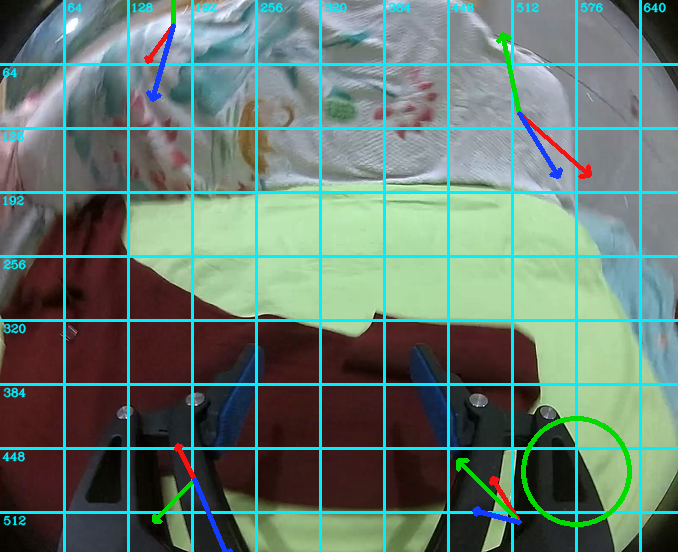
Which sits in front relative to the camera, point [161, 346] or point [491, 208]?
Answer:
Point [161, 346]
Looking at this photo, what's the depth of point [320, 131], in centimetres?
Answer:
About 35cm
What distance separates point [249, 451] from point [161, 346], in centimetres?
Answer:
About 14cm
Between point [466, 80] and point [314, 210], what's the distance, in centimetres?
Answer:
About 34cm
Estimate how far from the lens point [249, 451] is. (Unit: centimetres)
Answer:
About 14cm
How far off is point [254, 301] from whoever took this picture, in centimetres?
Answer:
About 25cm
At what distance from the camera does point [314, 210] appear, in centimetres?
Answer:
About 34cm
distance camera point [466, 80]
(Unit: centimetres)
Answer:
About 30cm
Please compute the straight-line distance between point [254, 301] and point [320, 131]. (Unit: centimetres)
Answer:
About 27cm
